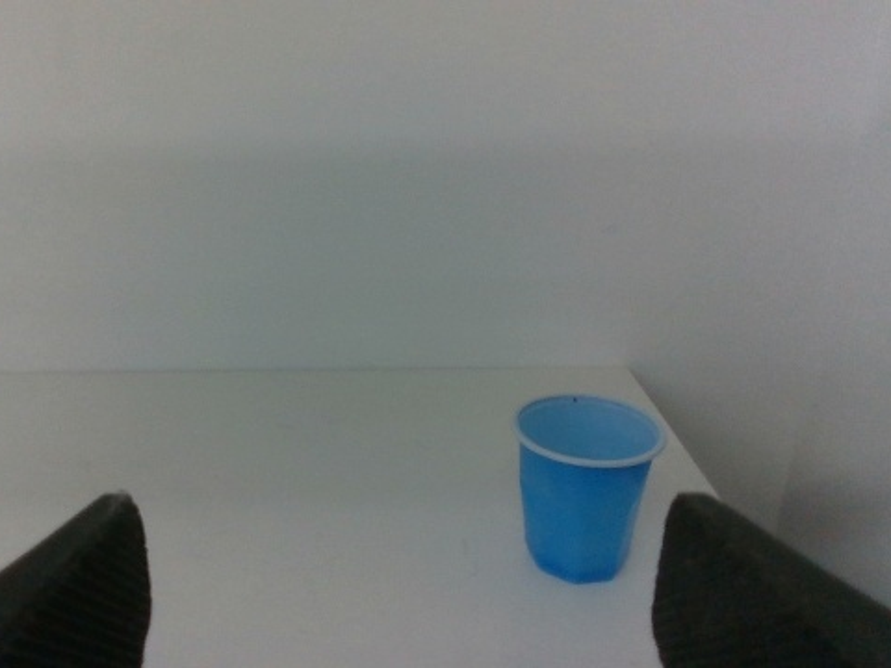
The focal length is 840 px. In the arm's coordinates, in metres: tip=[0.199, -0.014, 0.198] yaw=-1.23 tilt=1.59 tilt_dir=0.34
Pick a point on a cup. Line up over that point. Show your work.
Cup: at (593, 442)
Spot straight below the gripper: below the image
Error right in the image ≈ 0.111 m
Error up in the image ≈ 0.282 m
Image right, in the arm's axes = (cos(yaw), sin(yaw)) = (cos(-1.23), sin(-1.23)) = (0.334, -0.942)
Image up, in the arm's axes = (-sin(yaw), cos(yaw)) = (0.942, 0.334)
Move = error right × image right + error up × image up = 0.111 × (0.334, -0.942) + 0.282 × (0.942, 0.334) = (0.303, -0.010) m
Target = tip + move = (0.199, -0.014) + (0.303, -0.010) = (0.502, -0.024) m
Length of the move = √(0.303² + (-0.010)²) = 0.303 m
Lined up before the move (within 0.02 m)? 0.303 ≥ 0.02, so no
